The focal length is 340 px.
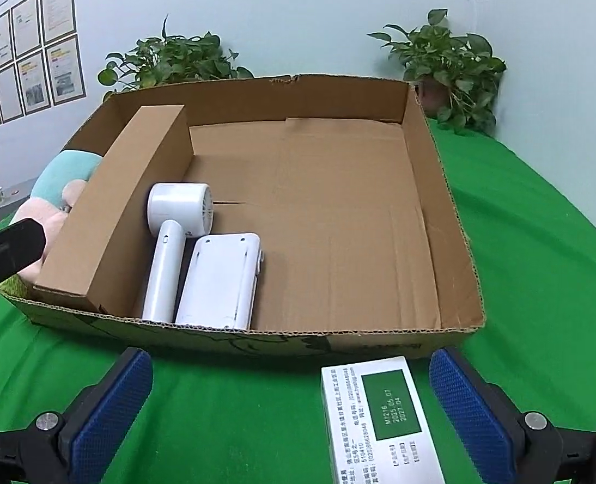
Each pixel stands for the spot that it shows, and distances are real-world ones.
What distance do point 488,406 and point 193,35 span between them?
1.434 m

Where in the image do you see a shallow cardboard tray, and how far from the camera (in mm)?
(448, 222), 292 mm

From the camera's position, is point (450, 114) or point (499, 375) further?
point (450, 114)

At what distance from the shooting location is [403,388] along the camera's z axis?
205 mm

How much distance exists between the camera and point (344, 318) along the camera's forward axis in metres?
0.291

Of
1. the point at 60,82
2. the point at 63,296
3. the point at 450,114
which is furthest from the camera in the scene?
the point at 60,82

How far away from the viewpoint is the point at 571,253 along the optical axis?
387 mm

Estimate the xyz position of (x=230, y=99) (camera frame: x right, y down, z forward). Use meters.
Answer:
(-0.098, -0.210, 0.454)

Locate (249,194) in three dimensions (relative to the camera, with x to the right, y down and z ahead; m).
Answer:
(-0.056, -0.056, 0.389)

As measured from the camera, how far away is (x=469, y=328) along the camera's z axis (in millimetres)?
208

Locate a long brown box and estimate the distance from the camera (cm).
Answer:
(125, 204), 27.3 cm

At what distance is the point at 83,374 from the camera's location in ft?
0.800

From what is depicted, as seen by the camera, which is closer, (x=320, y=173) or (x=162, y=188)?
(x=162, y=188)

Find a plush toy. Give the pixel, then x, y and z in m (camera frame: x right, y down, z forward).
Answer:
[62, 178], at (-0.246, -0.069, 0.284)

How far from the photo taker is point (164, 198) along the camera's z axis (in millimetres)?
310

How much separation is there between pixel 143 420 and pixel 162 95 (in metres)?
0.441

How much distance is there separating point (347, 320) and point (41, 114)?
1923 millimetres

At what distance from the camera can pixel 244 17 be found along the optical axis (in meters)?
1.058

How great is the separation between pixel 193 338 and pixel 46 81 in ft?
5.960

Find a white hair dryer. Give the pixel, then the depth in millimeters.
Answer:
(172, 233), 303 millimeters

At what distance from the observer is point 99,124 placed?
421 millimetres
